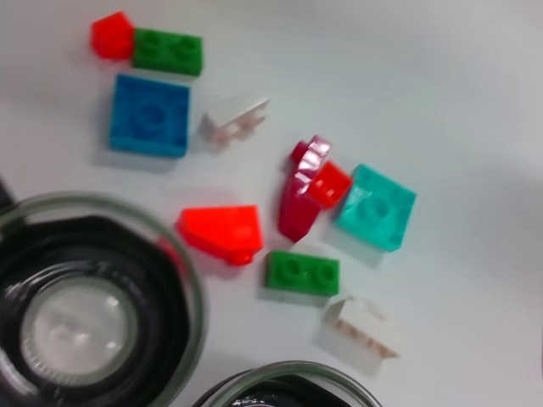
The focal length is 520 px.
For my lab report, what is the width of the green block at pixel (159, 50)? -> 17 millimetres
